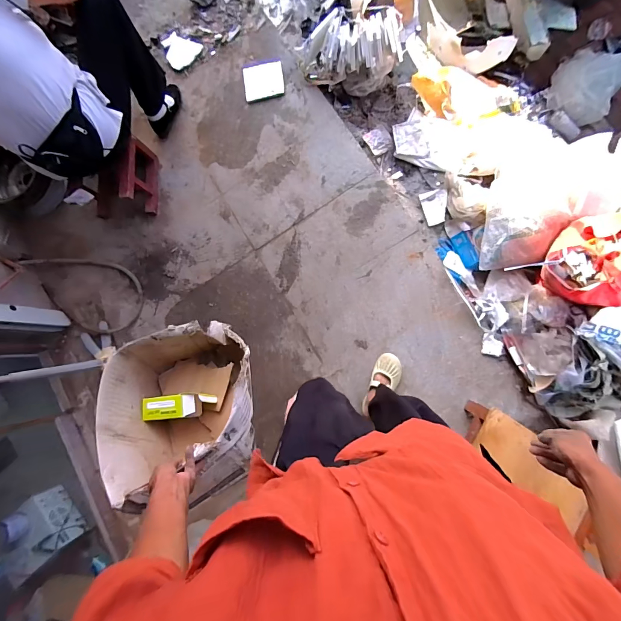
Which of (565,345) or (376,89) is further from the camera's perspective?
(376,89)

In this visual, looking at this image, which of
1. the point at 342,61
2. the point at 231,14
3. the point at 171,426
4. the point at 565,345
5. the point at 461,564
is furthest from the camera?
the point at 231,14

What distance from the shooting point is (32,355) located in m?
1.389

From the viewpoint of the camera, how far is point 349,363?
1298 millimetres

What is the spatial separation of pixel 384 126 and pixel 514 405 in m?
1.207

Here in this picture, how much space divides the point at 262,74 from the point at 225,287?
91.9cm

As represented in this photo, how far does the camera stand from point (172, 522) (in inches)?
17.81

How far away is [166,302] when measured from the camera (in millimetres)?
1414

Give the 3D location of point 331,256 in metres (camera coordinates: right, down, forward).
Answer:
(0.084, -0.212, 1.342)

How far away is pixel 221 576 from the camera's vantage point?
18.9 centimetres

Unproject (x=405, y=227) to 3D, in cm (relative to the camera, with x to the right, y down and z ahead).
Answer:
(36.5, -32.1, 131.6)

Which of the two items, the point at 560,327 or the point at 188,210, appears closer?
the point at 560,327

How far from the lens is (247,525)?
0.238 metres

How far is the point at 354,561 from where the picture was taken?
20.1 cm

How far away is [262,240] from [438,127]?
2.866 ft

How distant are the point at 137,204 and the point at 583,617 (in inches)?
63.55

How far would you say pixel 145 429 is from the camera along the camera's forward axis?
820mm

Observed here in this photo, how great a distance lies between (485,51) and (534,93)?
318 mm

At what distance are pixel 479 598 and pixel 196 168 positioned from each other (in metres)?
1.598

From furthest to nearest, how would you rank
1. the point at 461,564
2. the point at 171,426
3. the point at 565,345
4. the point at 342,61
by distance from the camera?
1. the point at 342,61
2. the point at 565,345
3. the point at 171,426
4. the point at 461,564

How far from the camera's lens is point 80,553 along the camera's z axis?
1.322m

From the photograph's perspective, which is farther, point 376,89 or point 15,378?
point 376,89

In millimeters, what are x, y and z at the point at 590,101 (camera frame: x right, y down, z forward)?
(1256, -935, 1533)
